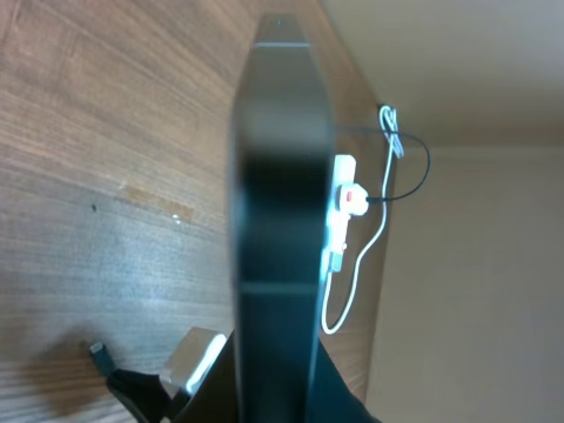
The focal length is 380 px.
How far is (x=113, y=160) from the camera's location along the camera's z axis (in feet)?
0.959

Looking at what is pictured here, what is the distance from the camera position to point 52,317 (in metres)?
0.258

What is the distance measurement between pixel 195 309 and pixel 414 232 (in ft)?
2.520

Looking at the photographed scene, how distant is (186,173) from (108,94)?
10.1 centimetres

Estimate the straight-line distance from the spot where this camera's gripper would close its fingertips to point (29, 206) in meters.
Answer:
0.220

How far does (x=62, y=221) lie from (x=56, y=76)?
9.8cm

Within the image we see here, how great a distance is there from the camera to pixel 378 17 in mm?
606

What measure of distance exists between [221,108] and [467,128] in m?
0.732

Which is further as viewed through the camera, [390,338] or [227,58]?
[390,338]

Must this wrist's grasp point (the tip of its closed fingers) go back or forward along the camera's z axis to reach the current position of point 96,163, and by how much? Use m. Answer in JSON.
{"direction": "forward", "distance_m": 0.185}

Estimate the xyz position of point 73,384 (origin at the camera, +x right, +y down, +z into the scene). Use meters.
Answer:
(-0.154, 0.128, 0.275)

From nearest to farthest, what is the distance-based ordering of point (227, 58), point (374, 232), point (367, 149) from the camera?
1. point (227, 58)
2. point (367, 149)
3. point (374, 232)

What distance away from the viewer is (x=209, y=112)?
38.6cm

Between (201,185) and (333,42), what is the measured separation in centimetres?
39.7

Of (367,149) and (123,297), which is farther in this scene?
(367,149)

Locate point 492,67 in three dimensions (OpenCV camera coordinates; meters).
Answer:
(0.378, -0.258, 0.685)

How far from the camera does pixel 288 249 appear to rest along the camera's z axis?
1.93 inches

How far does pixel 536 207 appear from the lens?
2.954 ft

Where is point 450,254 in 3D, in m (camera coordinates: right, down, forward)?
(0.421, 0.107, 0.958)

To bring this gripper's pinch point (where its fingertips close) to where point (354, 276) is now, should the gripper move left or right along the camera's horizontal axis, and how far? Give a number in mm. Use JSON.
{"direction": "right", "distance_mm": 156}

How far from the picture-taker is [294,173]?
0.047m

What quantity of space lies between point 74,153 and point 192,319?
19.9cm

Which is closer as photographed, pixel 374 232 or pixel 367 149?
pixel 367 149

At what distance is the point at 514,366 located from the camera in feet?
2.758

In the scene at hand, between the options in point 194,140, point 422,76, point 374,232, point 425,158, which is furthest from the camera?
point 425,158

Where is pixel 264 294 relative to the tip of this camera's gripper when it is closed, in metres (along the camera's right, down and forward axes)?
(0.001, -0.023, -0.043)

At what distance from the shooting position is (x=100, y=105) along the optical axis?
0.917 feet
